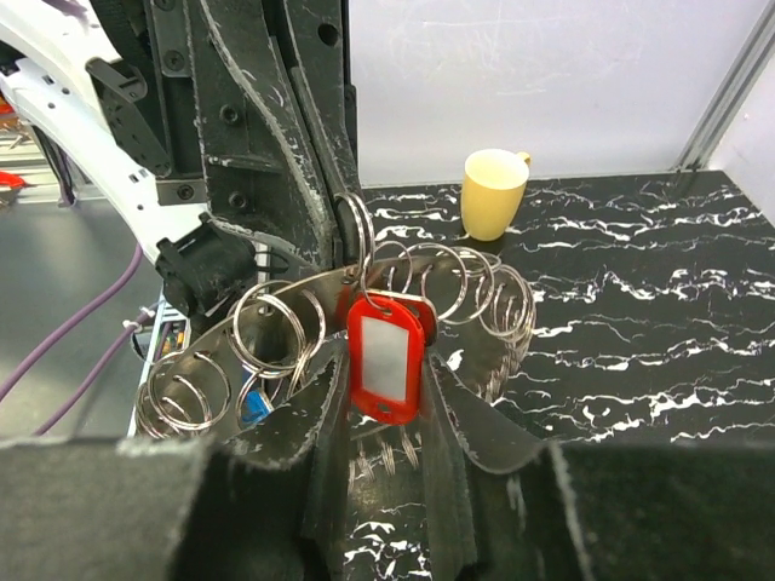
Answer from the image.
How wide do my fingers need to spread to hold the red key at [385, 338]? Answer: 2.0cm.
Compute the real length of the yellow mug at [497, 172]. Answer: 12.1cm.
